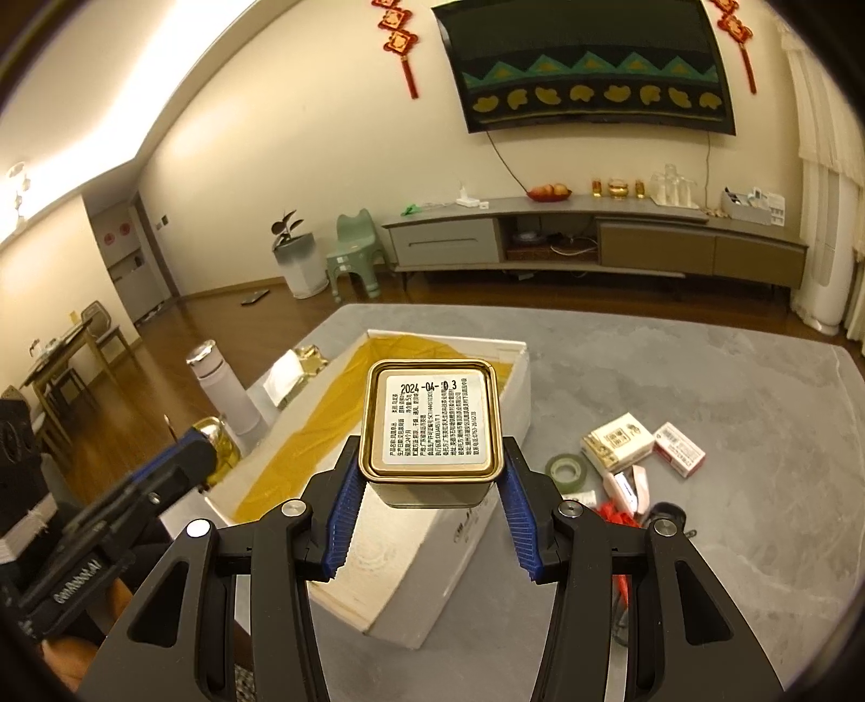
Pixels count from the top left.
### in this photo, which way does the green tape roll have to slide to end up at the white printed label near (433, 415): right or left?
left

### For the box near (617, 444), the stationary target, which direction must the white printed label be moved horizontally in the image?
right

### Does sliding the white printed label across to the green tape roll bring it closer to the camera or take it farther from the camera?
farther

